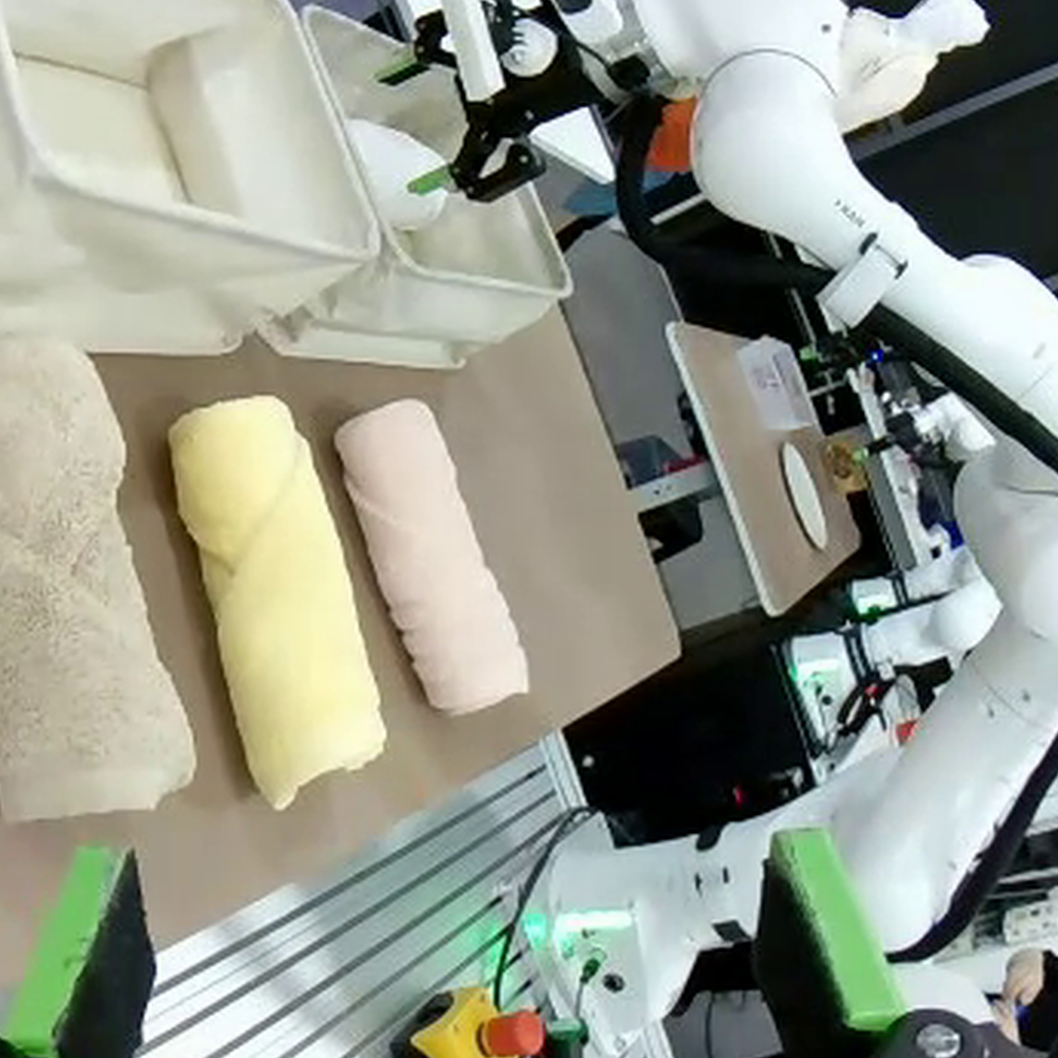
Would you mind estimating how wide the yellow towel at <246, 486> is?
7.4 cm
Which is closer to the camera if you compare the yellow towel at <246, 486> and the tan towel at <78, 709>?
the tan towel
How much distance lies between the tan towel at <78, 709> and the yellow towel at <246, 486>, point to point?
19.5 cm
